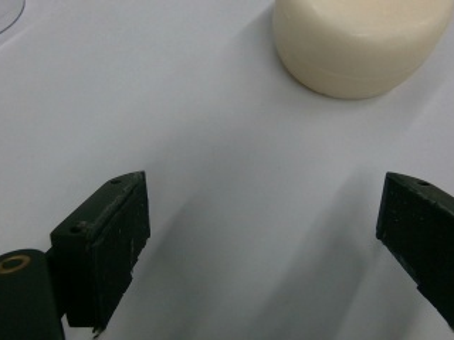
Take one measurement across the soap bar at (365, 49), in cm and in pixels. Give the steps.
True size ≈ 5.9 cm
Endpoints: (277, 49), (433, 49)
Size in pixels = 433 - 277 = 156 px
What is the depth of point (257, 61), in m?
0.149
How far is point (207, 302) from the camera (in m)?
0.112
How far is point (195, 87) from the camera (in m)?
0.144
